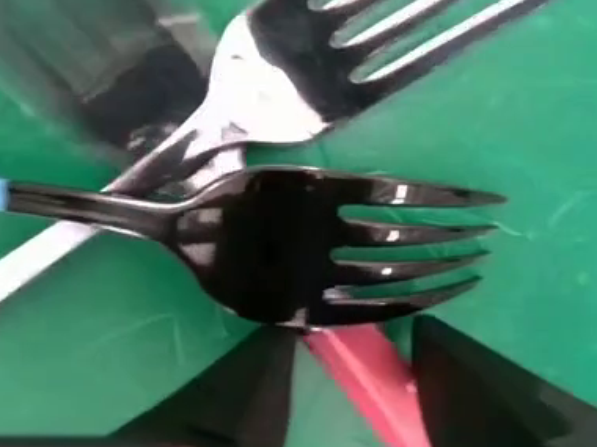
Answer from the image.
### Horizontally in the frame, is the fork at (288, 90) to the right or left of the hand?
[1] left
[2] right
1

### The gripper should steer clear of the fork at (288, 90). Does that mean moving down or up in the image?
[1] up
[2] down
2

